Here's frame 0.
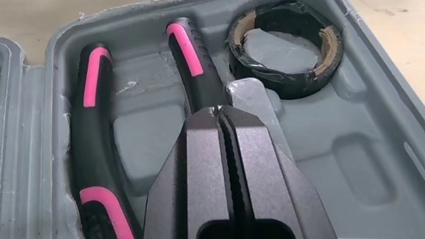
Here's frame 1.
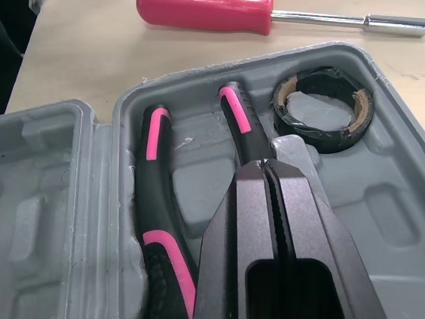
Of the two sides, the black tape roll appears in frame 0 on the right.
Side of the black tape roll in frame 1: right.
